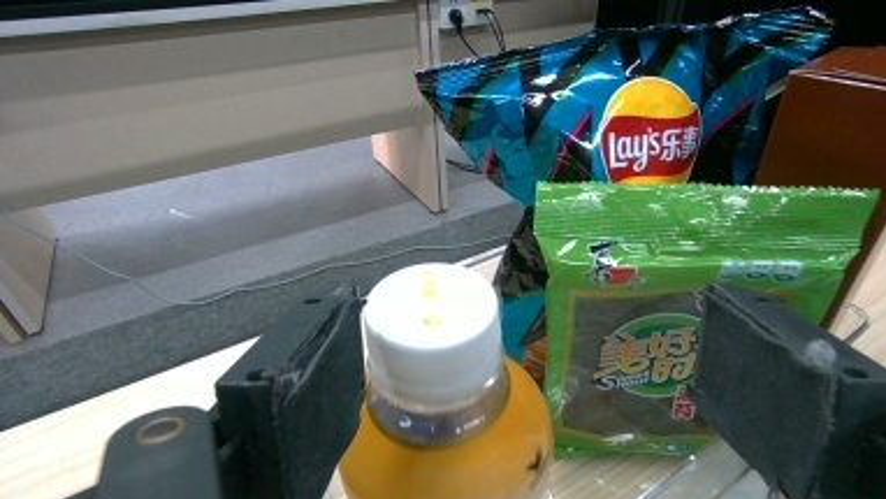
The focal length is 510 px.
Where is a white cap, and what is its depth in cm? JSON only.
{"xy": [432, 333], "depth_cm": 10.3}
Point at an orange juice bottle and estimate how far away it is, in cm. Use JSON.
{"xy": [441, 469], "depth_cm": 11.5}
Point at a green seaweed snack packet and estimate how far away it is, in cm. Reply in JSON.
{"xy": [641, 244], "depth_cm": 18.5}
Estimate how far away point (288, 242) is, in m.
1.620
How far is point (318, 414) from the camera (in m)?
0.076
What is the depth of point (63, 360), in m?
1.216
